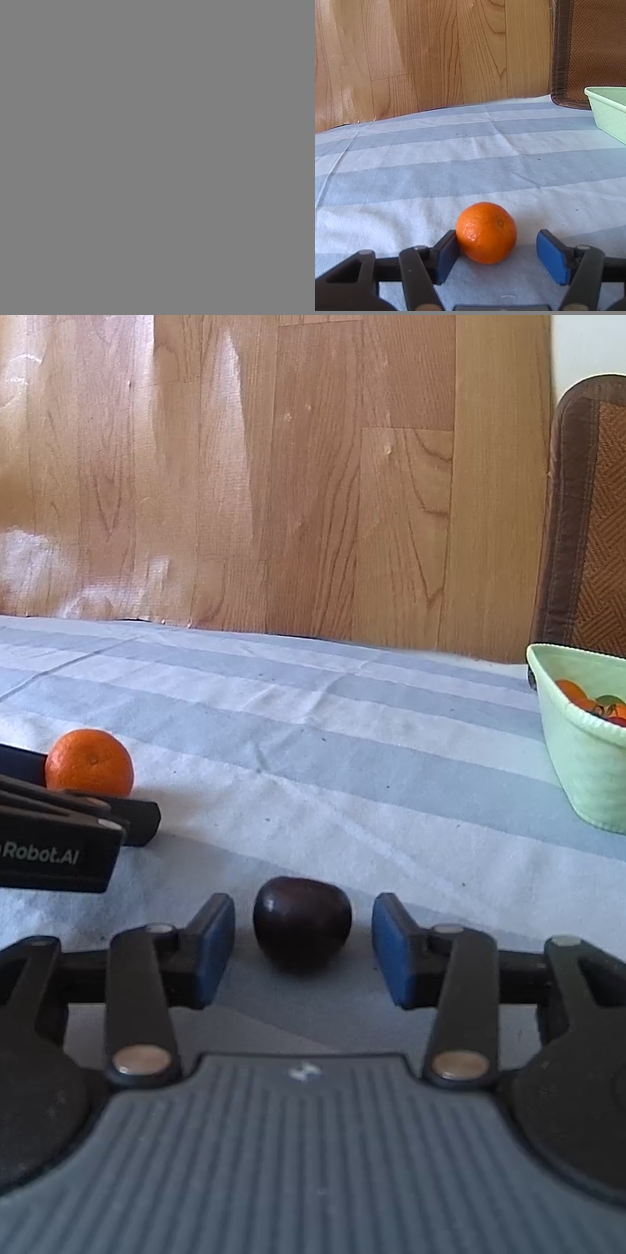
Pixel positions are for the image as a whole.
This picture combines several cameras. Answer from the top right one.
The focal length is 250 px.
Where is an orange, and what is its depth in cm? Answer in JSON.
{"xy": [485, 232], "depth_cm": 13.6}
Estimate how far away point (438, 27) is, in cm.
38.6
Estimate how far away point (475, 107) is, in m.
0.462
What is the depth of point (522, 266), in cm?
15.1
